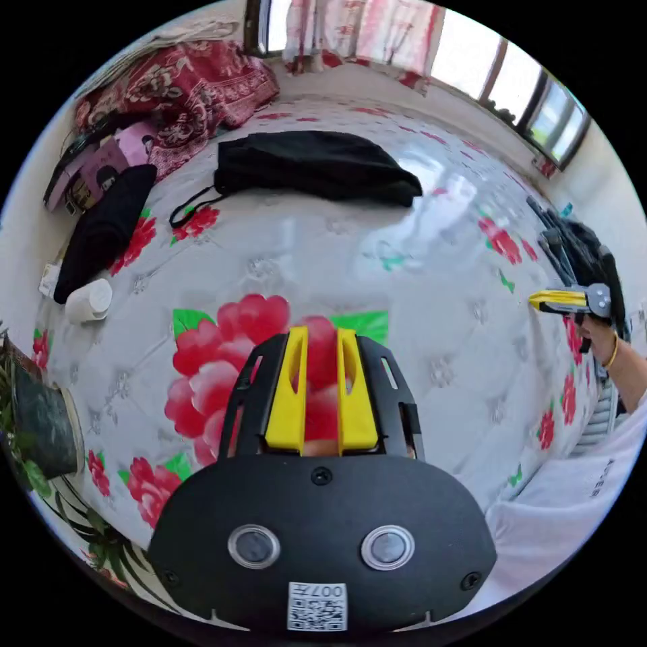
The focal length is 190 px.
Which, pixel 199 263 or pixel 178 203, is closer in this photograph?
pixel 199 263

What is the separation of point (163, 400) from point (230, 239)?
196 mm

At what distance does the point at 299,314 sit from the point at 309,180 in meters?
0.198

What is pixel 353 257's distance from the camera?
20.4 cm

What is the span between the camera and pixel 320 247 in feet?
0.670

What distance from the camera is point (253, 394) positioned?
7.5 centimetres

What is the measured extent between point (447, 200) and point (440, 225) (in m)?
0.113

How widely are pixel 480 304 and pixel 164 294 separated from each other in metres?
0.400

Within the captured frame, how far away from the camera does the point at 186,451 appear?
0.415 feet

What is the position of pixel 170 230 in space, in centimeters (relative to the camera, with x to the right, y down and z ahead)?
(-23.1, -14.5, 20.2)

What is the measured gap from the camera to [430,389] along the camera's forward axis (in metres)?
0.169

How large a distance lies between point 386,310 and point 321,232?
121 mm

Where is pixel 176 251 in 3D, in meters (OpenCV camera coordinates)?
(-0.196, -0.102, 0.191)

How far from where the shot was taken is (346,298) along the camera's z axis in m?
0.186

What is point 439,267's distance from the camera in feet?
0.706

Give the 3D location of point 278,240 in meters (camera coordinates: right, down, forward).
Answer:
(-0.055, -0.103, 0.203)

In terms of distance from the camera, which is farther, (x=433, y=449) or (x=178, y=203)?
(x=178, y=203)

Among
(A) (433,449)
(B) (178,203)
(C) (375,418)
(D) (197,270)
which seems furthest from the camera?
(B) (178,203)

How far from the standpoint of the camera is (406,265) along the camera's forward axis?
208 millimetres

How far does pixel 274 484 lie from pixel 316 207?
0.281 meters

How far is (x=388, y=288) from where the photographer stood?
0.640ft

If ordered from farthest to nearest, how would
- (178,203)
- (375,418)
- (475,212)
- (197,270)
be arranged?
(475,212)
(178,203)
(197,270)
(375,418)
